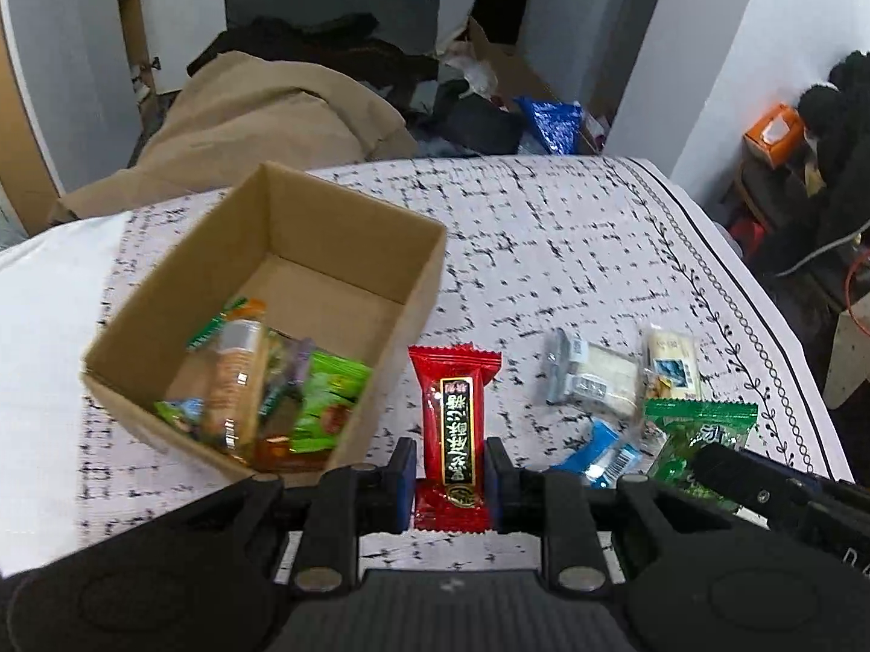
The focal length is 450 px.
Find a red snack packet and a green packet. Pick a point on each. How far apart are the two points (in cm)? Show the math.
Red snack packet: pixel (453, 375), depth ~ 14.5 cm
Green packet: pixel (335, 380), depth ~ 26.0 cm
Offset in the image plane ~ 7.0 cm
Depth offset = 26.0 - 14.5 = 11.5 cm
Straight-line distance = sqrt(offset in the image plane**2 + depth offset**2) = sqrt(7.0**2 + 11.5**2) = 13.5 cm
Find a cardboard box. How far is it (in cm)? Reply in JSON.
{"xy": [342, 266], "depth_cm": 35.6}
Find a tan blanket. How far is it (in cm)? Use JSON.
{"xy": [279, 125], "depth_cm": 58.9}
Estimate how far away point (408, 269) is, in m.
0.333
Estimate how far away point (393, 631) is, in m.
0.048
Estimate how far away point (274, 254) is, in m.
0.369
